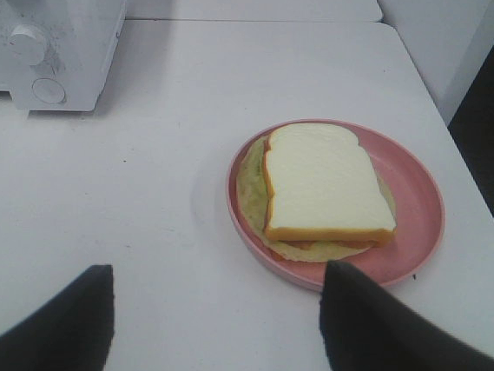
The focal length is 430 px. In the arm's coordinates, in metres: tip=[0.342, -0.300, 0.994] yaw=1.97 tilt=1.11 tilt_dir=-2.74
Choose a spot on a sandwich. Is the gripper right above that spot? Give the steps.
Sandwich: pixel (326, 185)
Spot straight below the gripper: below the picture
Offset right in the picture: about 0.108 m
Offset up in the picture: about 0.210 m
Picture right, in the arm's axes = (cos(yaw), sin(yaw)) = (cos(1.97), sin(1.97)) = (-0.389, 0.921)
Picture up, in the arm's axes = (-sin(yaw), cos(yaw)) = (-0.921, -0.389)
Move = offset right * picture right + offset up * picture up = 0.108 * (-0.389, 0.921) + 0.210 * (-0.921, -0.389) = (-0.235, 0.018) m
New position = tip + move = (0.342, -0.300) + (-0.235, 0.018) = (0.107, -0.282) m
Length of the move = sqrt((-0.235)^2 + 0.018^2) = 0.236 m
Lined up (within 0.02 m)? 0.236 >= 0.02, so no
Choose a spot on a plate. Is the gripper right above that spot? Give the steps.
Plate: pixel (412, 194)
Spot straight below the gripper: below the picture
Offset right in the picture: about 0.209 m
Offset up in the picture: about 0.232 m
Picture right, in the arm's axes = (cos(yaw), sin(yaw)) = (cos(1.97), sin(1.97)) = (-0.389, 0.921)
Picture up, in the arm's axes = (-sin(yaw), cos(yaw)) = (-0.921, -0.389)
Move = offset right * picture right + offset up * picture up = 0.209 * (-0.389, 0.921) + 0.232 * (-0.921, -0.389) = (-0.295, 0.102) m
New position = tip + move = (0.342, -0.300) + (-0.295, 0.102) = (0.047, -0.198) m
Length of the move = sqrt((-0.295)^2 + 0.102^2) = 0.312 m
Lined up (within 0.02 m)? 0.312 >= 0.02, so no
